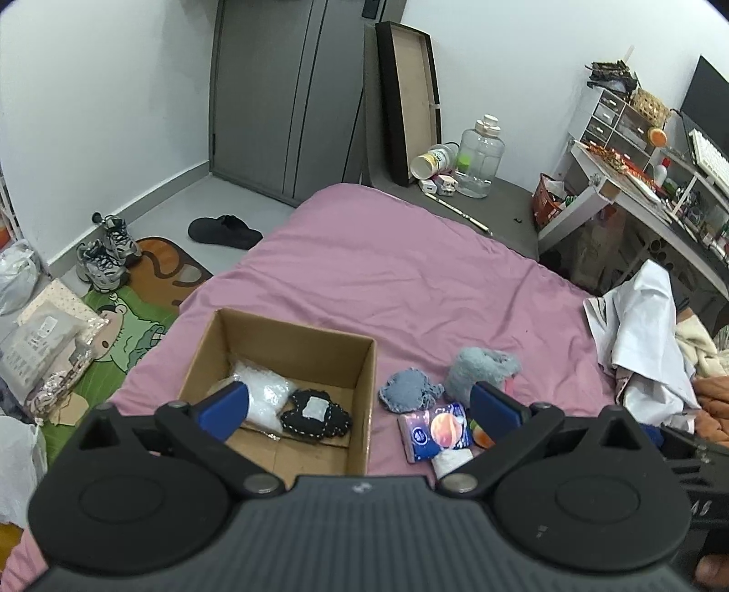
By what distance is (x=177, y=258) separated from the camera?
3.465 feet

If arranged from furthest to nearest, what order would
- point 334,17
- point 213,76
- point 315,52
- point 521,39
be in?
1. point 213,76
2. point 315,52
3. point 334,17
4. point 521,39

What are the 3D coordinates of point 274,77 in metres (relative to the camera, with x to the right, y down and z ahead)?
(-0.327, -0.865, 1.058)

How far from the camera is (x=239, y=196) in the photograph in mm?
1389

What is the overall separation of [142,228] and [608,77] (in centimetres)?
165.2

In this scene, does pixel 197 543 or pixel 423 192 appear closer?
pixel 197 543

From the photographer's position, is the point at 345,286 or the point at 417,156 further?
the point at 417,156

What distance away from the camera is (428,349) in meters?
0.429

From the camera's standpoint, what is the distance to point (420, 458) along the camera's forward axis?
314 mm

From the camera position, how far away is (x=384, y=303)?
46.8 centimetres

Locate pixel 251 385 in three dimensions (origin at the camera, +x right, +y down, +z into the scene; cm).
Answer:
(-10.5, 7.8, 31.0)

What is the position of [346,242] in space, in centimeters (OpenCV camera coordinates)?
(-2.3, -9.7, 53.0)

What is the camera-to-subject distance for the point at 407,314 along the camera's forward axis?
463 mm

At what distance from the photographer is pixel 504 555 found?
1.54 inches

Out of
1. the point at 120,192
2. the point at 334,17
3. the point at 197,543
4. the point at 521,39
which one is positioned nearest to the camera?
the point at 197,543

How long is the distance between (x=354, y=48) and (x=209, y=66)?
2.201 feet

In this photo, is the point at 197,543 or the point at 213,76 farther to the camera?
the point at 213,76

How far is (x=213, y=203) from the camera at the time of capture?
4.322 feet

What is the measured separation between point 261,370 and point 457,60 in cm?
102.5

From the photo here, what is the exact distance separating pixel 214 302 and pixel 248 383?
15.1cm

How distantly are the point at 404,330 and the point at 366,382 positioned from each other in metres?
0.160

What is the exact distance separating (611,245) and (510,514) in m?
1.051

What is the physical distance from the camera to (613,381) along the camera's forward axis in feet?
1.477
